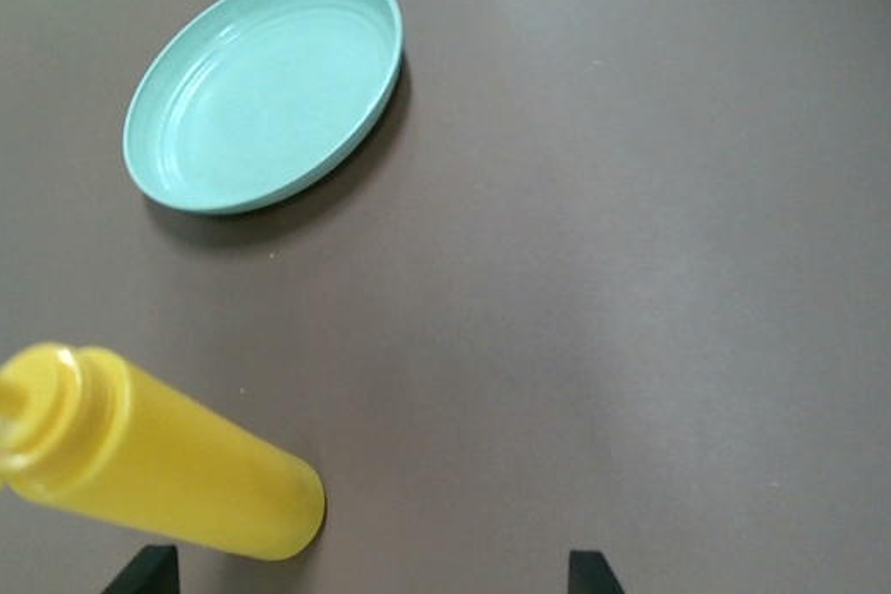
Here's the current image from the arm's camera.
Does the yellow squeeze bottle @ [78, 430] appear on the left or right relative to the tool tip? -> left
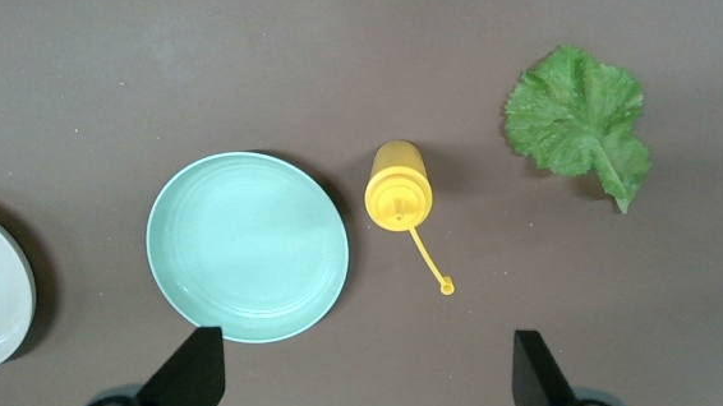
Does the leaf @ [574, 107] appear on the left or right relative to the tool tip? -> right
